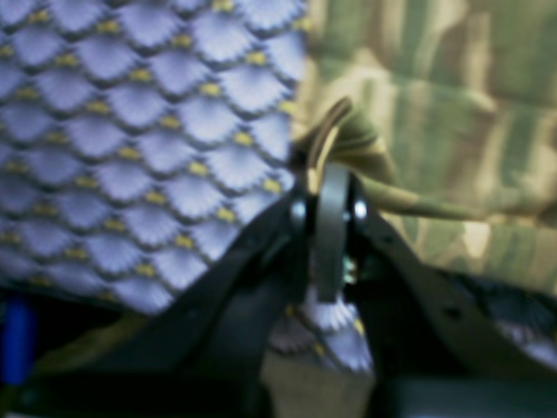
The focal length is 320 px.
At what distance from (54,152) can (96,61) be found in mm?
54

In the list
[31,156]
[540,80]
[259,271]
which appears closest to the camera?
[259,271]

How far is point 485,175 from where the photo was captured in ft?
0.47

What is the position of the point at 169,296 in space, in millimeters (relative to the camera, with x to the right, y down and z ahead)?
(-58, 48, 179)

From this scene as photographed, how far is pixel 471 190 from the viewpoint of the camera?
0.476 feet

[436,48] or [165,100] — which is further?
[165,100]

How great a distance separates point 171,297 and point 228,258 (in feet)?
0.38

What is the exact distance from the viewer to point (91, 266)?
0.19 m

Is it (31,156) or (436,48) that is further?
(31,156)

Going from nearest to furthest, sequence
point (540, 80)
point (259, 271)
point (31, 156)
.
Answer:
point (259, 271)
point (540, 80)
point (31, 156)

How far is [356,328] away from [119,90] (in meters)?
0.17

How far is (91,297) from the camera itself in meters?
0.19

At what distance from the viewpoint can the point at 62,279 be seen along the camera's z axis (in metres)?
0.19

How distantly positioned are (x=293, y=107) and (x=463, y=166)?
0.09 m

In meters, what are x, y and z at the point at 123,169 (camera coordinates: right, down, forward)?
(-0.081, -0.021, 0.180)

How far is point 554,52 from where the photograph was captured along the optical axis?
0.443ft

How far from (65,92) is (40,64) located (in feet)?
0.07

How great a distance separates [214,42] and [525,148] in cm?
16.4

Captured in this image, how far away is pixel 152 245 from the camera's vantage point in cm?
18.0

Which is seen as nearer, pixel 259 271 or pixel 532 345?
pixel 259 271

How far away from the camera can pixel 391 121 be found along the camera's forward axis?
152 millimetres

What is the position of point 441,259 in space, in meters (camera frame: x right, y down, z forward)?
(0.071, 0.022, 0.129)

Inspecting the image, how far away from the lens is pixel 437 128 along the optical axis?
0.15 meters
